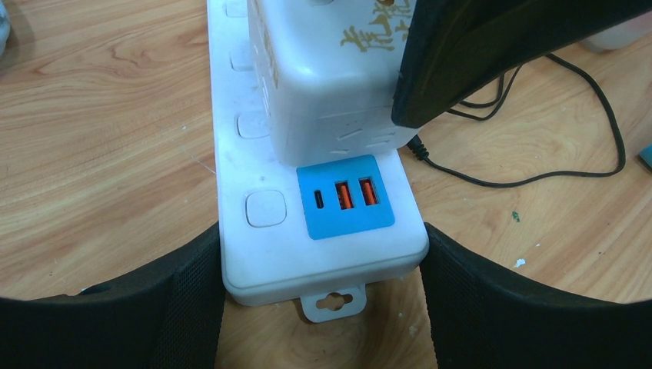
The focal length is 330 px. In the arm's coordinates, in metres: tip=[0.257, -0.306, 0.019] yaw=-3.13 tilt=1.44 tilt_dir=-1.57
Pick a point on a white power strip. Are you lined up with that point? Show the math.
White power strip: at (323, 262)
Spot straight below the gripper: (330, 229)
Error right in the image ≈ -0.003 m
Error up in the image ≈ -0.024 m
Image right, in the arm's axes = (cos(yaw), sin(yaw)) = (cos(-3.13), sin(-3.13)) = (-1.000, -0.012)
Image up, in the arm's axes = (-sin(yaw), cos(yaw)) = (0.012, -1.000)
Move = error right * image right + error up * image up = -0.003 * (-1.000, -0.012) + (-0.024) * (0.012, -1.000) = (0.003, 0.024) m
Goal = tip + move = (0.257, -0.306) + (0.003, 0.024) = (0.260, -0.282) m
Distance to move = sqrt(0.003^2 + 0.024^2) = 0.024 m
Lined up (within 0.02 m)? 0.024 >= 0.02, so no
